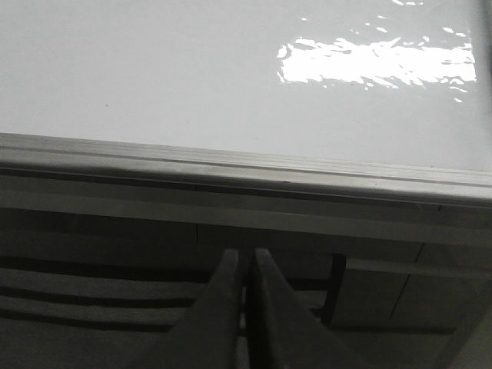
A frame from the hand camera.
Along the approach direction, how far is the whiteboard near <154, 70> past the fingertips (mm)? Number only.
152
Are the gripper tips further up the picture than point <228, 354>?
yes
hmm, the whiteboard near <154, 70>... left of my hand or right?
left
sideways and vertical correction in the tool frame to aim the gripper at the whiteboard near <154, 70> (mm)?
left: 56; up: 46
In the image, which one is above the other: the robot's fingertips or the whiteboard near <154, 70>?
the whiteboard near <154, 70>
